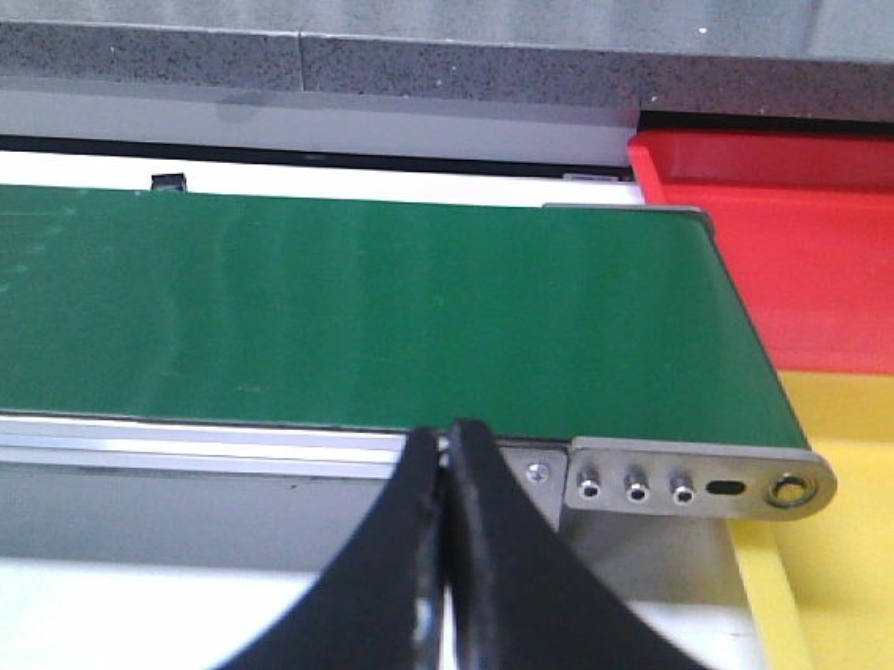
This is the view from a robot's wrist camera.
### Looking at this frame, how far are the fingertips from the yellow plastic tray at (875, 530)?
1) 9.1cm
2) 17.9cm
3) 12.8cm
4) 25.1cm
4

### Report the distance the glossy red plastic tray at (828, 244) lies ahead of the fingertips along the gripper's heading.
1) 69.3cm
2) 265.4cm
3) 35.4cm
4) 135.7cm
3

### Is the glossy red plastic tray at (828, 244) left or right of the gripper, and by how much?
1) right: 22.7cm
2) left: 22.7cm
1

